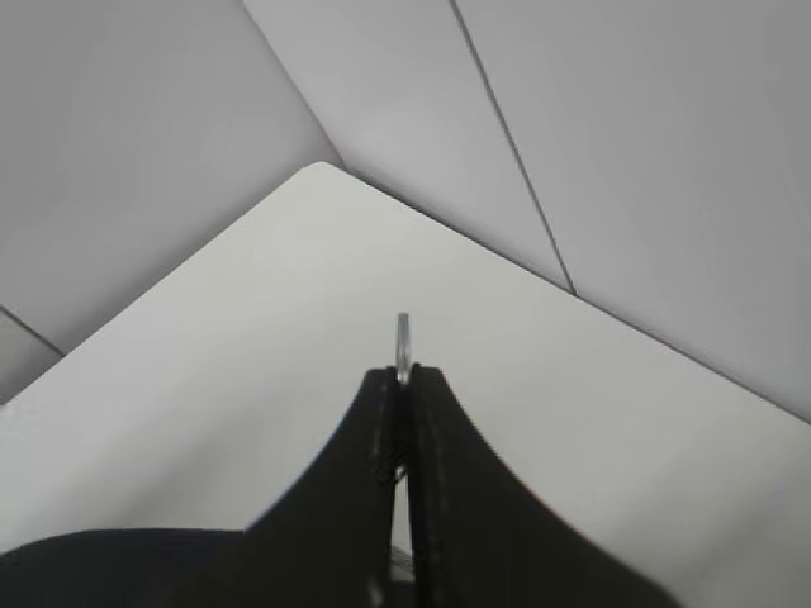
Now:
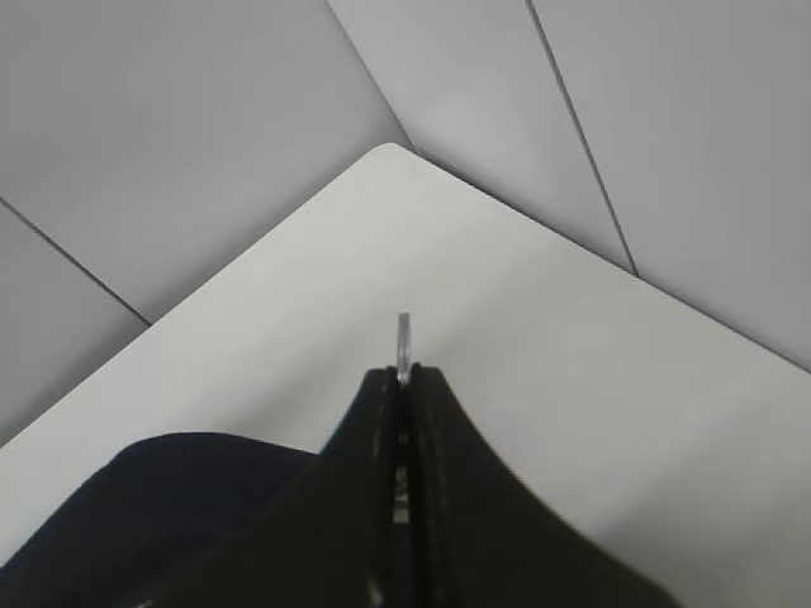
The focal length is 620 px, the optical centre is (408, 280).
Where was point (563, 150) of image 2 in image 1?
[498, 168]
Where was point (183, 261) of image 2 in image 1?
[98, 289]
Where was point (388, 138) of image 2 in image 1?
[318, 157]
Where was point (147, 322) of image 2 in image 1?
[60, 354]
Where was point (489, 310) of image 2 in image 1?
[428, 334]
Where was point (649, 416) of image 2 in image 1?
[594, 441]
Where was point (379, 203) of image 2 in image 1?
[311, 224]
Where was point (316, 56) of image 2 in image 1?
[242, 72]
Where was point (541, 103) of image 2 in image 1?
[476, 120]
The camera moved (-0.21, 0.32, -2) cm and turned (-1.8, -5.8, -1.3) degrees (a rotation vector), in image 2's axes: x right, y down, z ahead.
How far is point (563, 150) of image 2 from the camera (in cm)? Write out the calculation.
Match in image 1: (498, 168)
Lens distortion: small
Corrected for the turn = (498, 168) rotated by (1.8, 5.8, 1.3) degrees = (567, 148)
Shift in x = 567 - 563 = 4 px, too small to triangulate
Depth by eye ≈ 38.7 cm
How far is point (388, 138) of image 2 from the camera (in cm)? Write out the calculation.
Match in image 1: (318, 157)
Lens distortion: small
Corrected for the turn = (318, 157) rotated by (1.8, 5.8, 1.3) degrees = (384, 137)
Shift in x = 384 - 388 = -4 px, too small to triangulate
Depth by eye ≈ 77.7 cm
